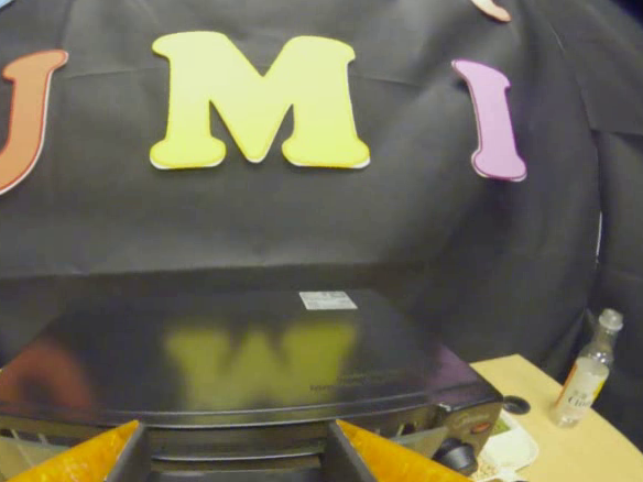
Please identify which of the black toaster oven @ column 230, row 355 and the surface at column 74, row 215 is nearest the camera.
It's the black toaster oven @ column 230, row 355.

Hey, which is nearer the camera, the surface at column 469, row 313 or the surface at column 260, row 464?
The surface at column 260, row 464 is closest.

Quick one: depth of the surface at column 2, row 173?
About 38.3 cm from the camera.

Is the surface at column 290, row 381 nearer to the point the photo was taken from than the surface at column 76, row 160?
Yes.

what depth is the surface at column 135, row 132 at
Maybe 46.6 cm.

